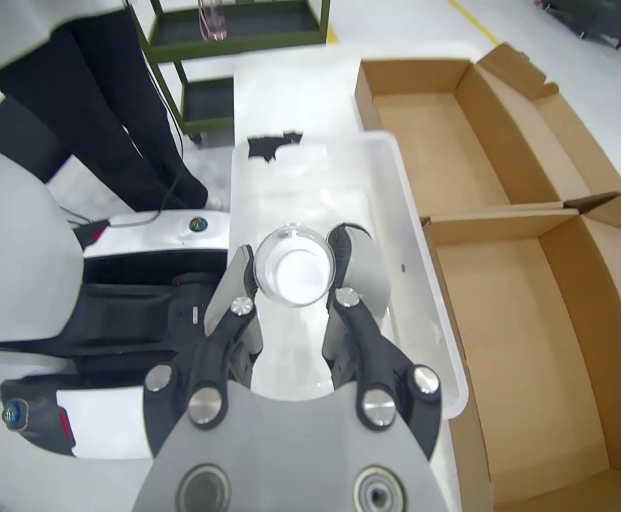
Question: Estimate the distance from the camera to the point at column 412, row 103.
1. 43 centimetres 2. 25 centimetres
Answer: 1. 43 centimetres

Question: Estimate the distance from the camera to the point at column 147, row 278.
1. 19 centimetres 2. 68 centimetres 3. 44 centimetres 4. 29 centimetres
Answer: 2. 68 centimetres

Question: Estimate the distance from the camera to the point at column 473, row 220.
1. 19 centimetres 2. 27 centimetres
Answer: 2. 27 centimetres

